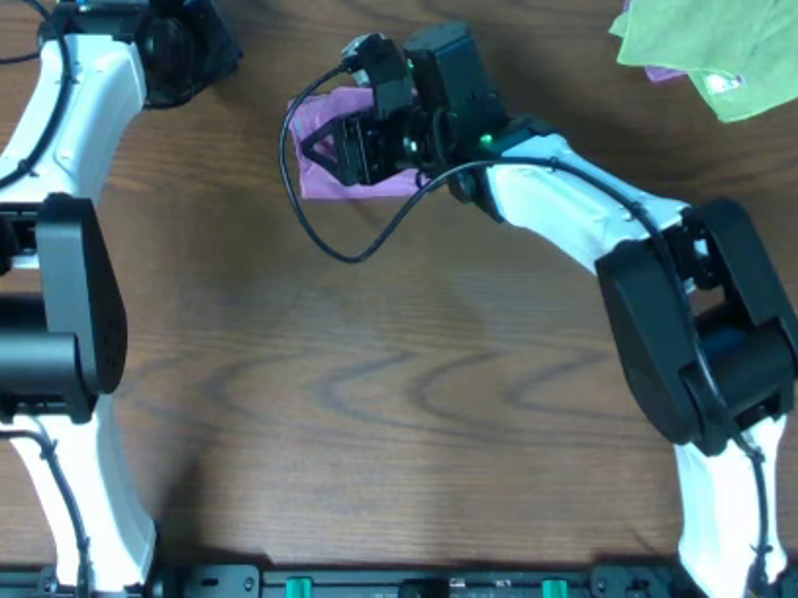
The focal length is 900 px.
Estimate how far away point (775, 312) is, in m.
0.524
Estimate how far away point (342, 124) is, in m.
0.811
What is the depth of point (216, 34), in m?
0.819
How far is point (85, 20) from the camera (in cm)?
65.3
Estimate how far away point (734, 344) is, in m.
0.524
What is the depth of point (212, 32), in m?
0.820
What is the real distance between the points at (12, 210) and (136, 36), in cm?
18.7
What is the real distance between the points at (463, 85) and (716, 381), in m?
0.321
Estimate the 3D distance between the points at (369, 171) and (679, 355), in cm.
37.8
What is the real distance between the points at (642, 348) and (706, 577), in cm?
24.6
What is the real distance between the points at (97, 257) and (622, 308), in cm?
30.6
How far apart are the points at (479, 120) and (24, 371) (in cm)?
40.0
